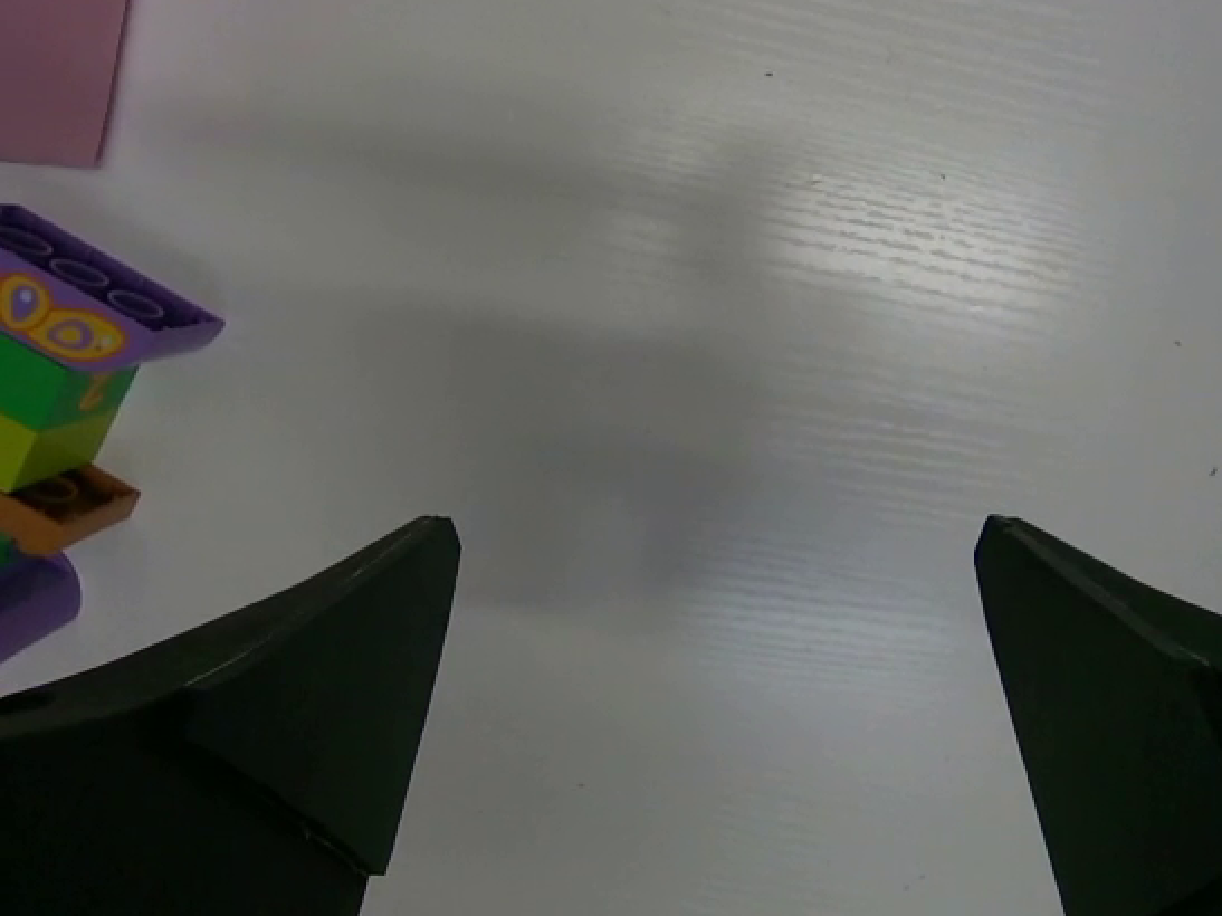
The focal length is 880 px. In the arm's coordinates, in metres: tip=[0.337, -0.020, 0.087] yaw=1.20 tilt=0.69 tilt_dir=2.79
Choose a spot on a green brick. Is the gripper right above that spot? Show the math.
Green brick: pixel (48, 396)
Spot straight below the gripper: (723, 424)
Gap right in the picture ≈ -0.170 m
Gap up in the picture ≈ 0.012 m
Picture right, in the arm's axes = (cos(yaw), sin(yaw)) = (cos(1.20), sin(1.20)) = (0.362, 0.932)
Picture up, in the arm's axes = (-sin(yaw), cos(yaw)) = (-0.932, 0.362)
Move = gap right * picture right + gap up * picture up = -0.170 * (0.362, 0.932) + 0.012 * (-0.932, 0.362) = (-0.073, -0.154) m
Goal = tip + move = (0.337, -0.020) + (-0.073, -0.154) = (0.264, -0.174) m
Distance to move = sqrt((-0.073)^2 + (-0.154)^2) = 0.170 m
Lined up (within 0.02 m)? 0.170 >= 0.02, so no
